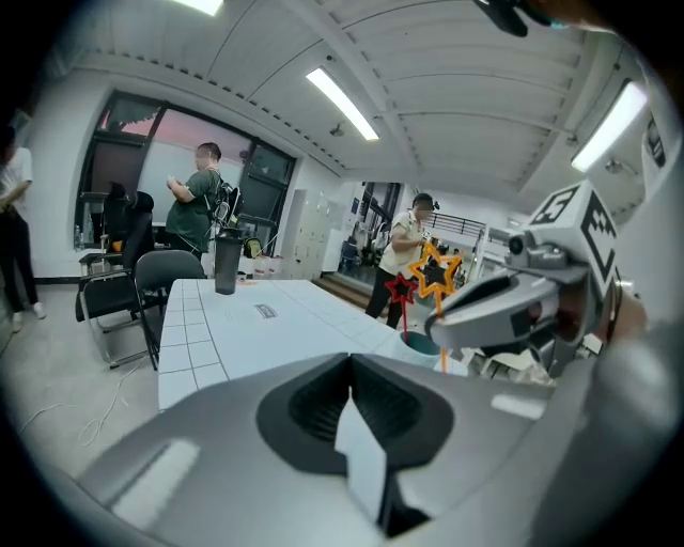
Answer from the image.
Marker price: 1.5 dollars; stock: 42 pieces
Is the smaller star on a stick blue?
No, it's red.
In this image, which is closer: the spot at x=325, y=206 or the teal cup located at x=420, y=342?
The teal cup located at x=420, y=342.
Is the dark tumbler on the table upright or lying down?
The dark tumbler is standing upright.
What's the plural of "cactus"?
Cacti or cactuses.
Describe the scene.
A wide fisheye view shows a room with a white table, black chairs and long ceiling lights. Several people are standing around, and star shapes on sticks are by a cup at the table's edge. Grey gripper parts fill the foreground.
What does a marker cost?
A marker costs 1.5 dollars.
